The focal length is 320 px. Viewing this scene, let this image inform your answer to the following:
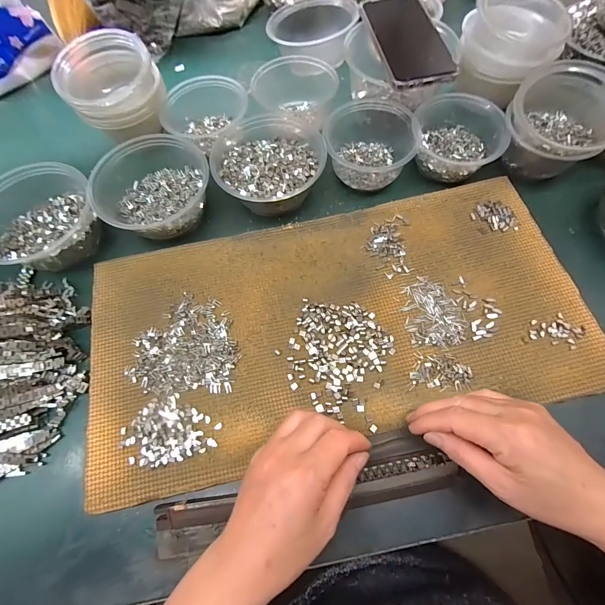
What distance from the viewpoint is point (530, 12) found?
0.421m

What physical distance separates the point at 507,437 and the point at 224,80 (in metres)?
0.501

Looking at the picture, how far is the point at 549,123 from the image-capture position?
398mm

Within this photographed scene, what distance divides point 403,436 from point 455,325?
5.06 inches

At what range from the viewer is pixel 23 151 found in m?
0.516

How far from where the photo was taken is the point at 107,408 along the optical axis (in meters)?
0.317

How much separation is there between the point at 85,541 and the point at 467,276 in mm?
456

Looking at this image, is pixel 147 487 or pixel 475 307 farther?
pixel 475 307

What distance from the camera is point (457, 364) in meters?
0.317

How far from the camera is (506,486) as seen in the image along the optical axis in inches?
8.73

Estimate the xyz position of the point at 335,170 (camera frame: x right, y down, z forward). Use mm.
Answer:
(44, -174, 418)

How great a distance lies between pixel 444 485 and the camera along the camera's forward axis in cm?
29.3

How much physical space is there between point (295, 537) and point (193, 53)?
69.9 centimetres

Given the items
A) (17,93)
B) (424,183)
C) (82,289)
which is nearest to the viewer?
(82,289)

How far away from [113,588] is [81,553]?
4.2 cm

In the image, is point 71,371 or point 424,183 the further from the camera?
point 424,183

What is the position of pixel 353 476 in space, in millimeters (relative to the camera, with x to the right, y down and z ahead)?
(39, 133, 243)

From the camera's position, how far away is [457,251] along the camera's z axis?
37.2cm

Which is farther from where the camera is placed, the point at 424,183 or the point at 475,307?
the point at 424,183

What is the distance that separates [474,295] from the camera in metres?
0.348

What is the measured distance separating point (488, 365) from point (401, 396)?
9.6 centimetres

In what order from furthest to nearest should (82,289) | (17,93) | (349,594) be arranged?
(17,93) → (82,289) → (349,594)

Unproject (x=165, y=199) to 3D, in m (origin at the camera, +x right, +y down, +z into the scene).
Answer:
(-0.174, -0.130, 0.402)
